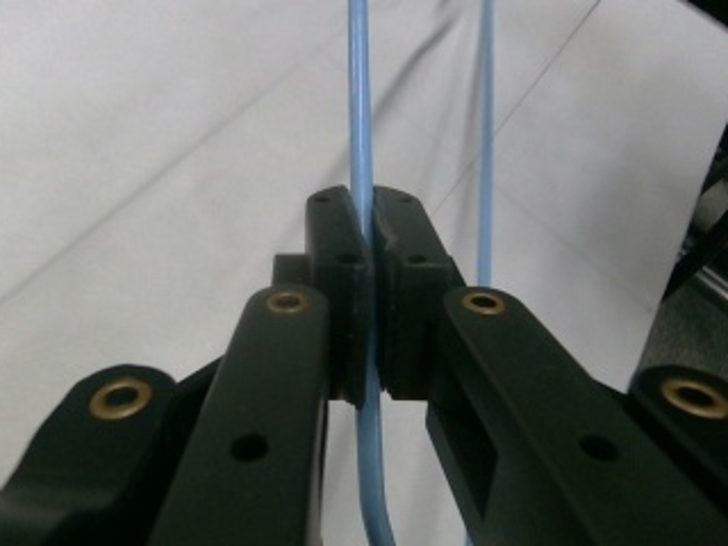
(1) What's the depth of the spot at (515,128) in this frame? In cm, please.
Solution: 25.7 cm.
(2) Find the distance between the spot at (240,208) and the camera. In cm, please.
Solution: 18.9 cm.
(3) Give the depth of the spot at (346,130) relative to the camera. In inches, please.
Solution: 8.7 in.
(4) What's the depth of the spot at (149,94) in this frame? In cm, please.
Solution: 19.6 cm.
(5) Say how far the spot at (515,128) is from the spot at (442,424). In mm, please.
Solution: 208 mm.
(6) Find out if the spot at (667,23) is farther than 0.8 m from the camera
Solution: No.
